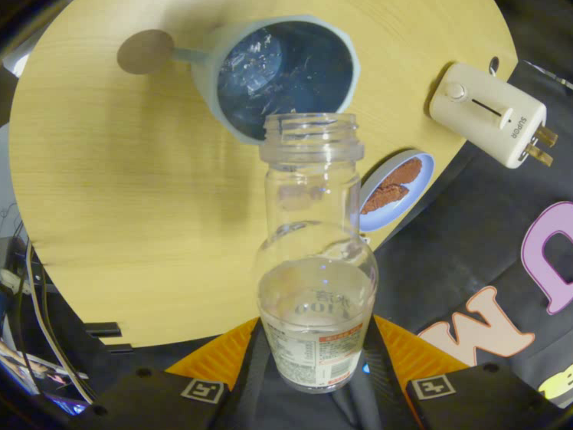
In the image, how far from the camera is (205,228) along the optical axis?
0.337m

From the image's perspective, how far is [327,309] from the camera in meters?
0.097

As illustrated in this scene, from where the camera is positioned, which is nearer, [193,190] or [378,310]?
[193,190]

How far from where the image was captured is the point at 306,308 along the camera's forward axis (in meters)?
0.098

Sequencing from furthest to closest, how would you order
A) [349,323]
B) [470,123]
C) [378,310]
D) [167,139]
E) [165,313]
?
[378,310]
[165,313]
[470,123]
[167,139]
[349,323]

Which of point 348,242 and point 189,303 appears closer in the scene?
point 348,242

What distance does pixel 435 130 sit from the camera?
38.0 cm

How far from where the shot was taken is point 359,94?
0.897 ft

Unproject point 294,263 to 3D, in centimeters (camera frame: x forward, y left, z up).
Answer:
(10.2, -0.3, -2.3)

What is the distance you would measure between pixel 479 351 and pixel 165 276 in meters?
0.858

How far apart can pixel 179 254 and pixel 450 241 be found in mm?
709

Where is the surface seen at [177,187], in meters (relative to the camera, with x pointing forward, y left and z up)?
(0.272, 0.128, 0.037)

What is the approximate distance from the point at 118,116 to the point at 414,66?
0.371 metres

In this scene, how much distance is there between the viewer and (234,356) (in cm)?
9.9

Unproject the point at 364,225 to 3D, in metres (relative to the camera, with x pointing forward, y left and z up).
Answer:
(0.509, -0.163, -0.026)

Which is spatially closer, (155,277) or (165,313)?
(155,277)

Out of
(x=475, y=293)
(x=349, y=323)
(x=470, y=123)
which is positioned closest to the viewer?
(x=349, y=323)

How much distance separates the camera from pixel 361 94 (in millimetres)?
275

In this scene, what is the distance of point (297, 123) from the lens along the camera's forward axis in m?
0.085

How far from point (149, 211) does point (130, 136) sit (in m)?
0.114

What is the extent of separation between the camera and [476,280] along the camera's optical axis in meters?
0.548

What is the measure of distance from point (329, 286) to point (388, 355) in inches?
1.94

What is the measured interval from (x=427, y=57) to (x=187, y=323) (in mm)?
760
